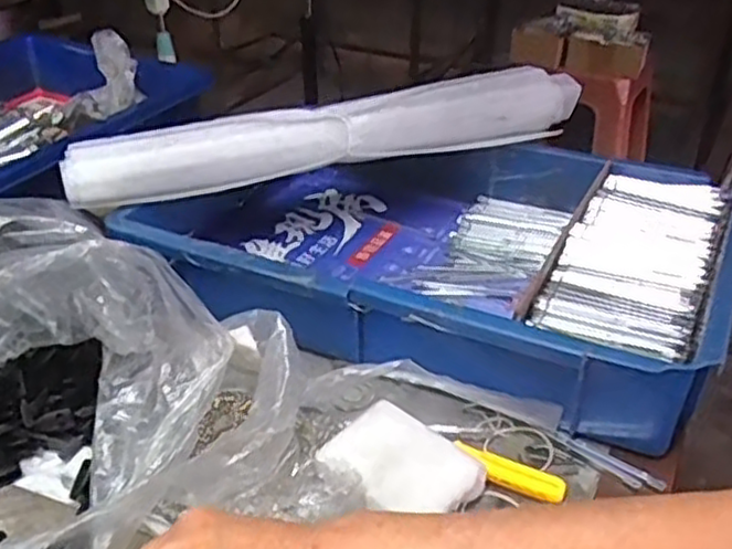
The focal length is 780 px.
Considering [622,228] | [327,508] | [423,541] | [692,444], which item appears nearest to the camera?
[423,541]

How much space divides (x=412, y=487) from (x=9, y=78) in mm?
756

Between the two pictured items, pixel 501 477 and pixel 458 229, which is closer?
pixel 501 477

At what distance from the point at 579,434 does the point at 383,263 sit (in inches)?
9.30

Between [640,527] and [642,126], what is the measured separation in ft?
5.400

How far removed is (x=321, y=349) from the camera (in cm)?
54.3

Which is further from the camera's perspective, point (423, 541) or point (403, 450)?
point (403, 450)

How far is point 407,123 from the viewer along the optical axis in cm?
63.2

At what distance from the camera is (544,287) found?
51.9 cm

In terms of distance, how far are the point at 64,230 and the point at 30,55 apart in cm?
54.2

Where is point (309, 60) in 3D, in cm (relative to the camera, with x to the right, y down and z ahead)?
(-15.8, -60.0, 217.6)

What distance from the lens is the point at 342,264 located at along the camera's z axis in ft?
2.127

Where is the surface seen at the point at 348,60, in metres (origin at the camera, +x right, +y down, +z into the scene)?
(-0.053, -0.648, 2.349)

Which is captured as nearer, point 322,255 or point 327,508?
point 327,508

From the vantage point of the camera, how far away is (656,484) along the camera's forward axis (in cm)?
44.4

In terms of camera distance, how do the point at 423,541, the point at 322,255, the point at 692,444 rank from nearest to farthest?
the point at 423,541 < the point at 322,255 < the point at 692,444

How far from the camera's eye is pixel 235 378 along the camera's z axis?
1.700 ft

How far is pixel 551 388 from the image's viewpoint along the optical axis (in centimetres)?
47.1

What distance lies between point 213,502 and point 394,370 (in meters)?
0.138

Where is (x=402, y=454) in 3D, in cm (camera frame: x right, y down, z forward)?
(2.1, 10.2, 44.3)

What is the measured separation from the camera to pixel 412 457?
441 mm

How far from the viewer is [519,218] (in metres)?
0.684

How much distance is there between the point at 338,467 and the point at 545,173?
36.2 cm
